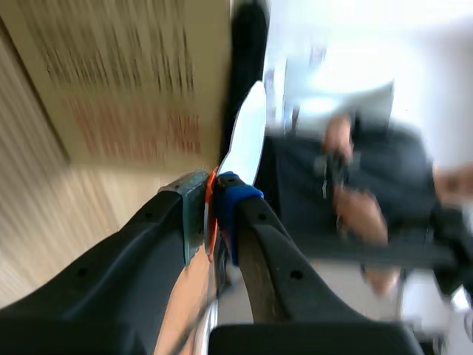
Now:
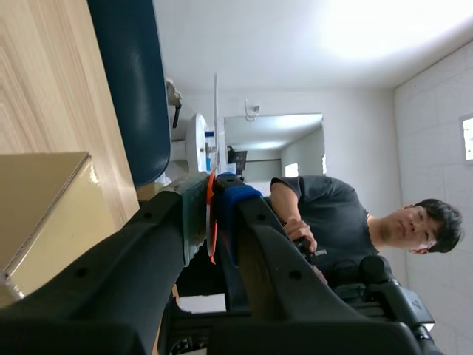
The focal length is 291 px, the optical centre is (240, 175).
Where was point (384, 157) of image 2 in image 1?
[460, 124]
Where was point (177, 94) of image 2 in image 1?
hidden
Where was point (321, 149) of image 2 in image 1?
[386, 107]
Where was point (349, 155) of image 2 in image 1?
[417, 117]
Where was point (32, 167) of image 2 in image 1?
out of view
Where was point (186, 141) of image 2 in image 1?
hidden
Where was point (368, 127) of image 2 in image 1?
[447, 88]
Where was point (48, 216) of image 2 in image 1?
out of view
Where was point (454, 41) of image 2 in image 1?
out of view
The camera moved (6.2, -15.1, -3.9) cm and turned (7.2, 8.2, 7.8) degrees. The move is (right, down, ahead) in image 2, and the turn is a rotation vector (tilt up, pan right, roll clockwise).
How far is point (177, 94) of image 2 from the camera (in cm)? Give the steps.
Match in image 1: hidden, so can't triangulate
Depth by eye ≈ 219.5 cm
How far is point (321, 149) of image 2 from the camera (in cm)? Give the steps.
Match in image 1: (386, 107)
Lens distortion: small
Corrected for the turn = (386, 107) rotated by (-7.2, -8.2, -7.8) degrees = (327, 132)
Parallax in y = 132 − 149 = -17 px
Pixels from centre = 132 − 175 = -43 px
Depth = (focal length × move down − pixels from centre × move ahead) ÷ parallax = (291 × (-15.1) − (-43) × (-3.9)) ÷ (-17) = (-4394.1 − 167.7) ÷ (-17) = -4561.8 ÷ (-17) = 268.3 cm
